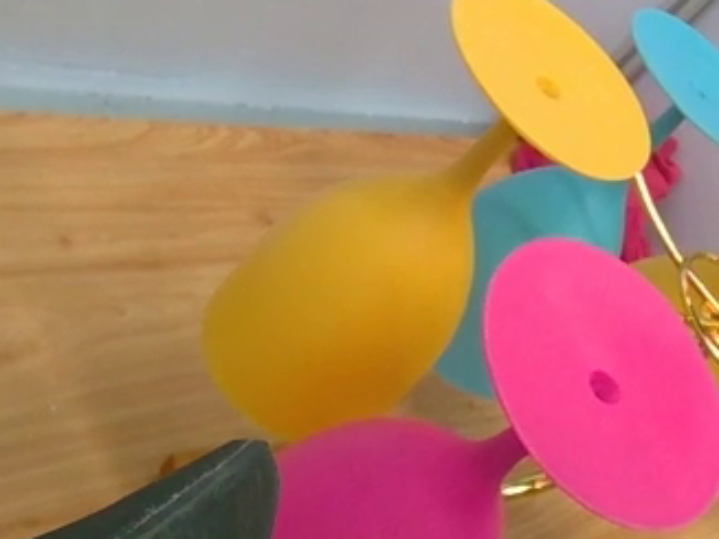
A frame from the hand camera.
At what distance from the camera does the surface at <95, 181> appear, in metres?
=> Looks like 0.640m.
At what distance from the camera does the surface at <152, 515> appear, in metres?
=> Looks like 0.115m.
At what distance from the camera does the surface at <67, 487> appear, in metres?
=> Looks like 0.505m.
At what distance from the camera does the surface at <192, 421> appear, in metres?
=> Looks like 0.566m.
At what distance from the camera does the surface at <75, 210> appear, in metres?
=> Looks like 0.617m.
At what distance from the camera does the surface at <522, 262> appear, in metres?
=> Looks like 0.216m.
